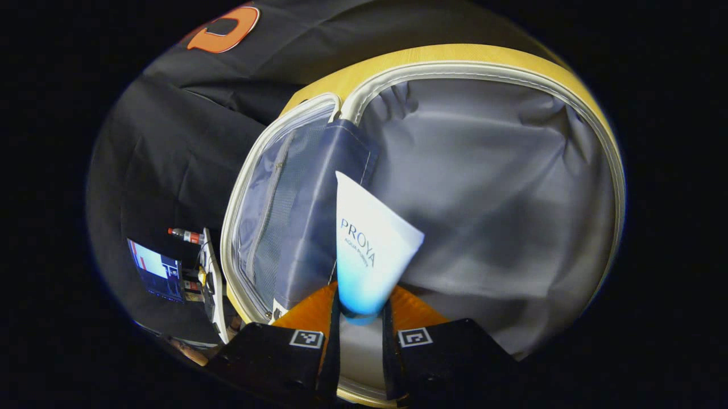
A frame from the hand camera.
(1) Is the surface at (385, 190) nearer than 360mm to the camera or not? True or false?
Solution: true
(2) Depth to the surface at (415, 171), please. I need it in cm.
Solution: about 16.5cm
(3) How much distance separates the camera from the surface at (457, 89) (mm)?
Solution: about 123mm
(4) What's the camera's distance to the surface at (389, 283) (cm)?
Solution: about 8.4cm
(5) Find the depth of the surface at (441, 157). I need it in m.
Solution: about 0.154m
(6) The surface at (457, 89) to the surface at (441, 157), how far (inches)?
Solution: about 3.4in
